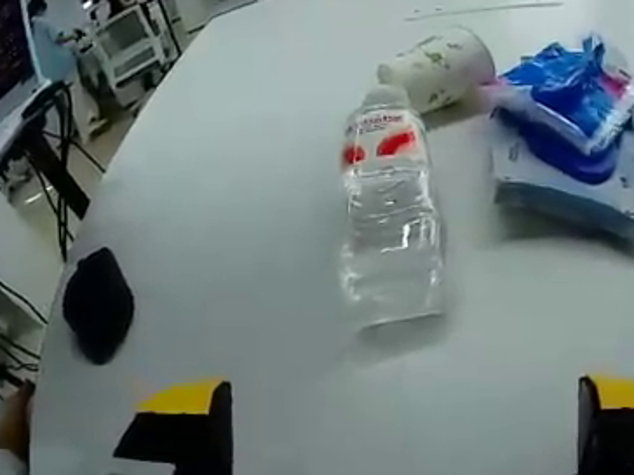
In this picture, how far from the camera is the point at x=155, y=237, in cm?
About 30 cm
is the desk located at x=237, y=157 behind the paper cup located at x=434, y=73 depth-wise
Yes
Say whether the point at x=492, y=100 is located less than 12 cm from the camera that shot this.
No
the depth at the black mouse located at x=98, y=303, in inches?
About 10 in
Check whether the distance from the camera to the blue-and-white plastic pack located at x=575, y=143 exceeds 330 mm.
No
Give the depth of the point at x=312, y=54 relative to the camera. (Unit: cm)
About 47 cm
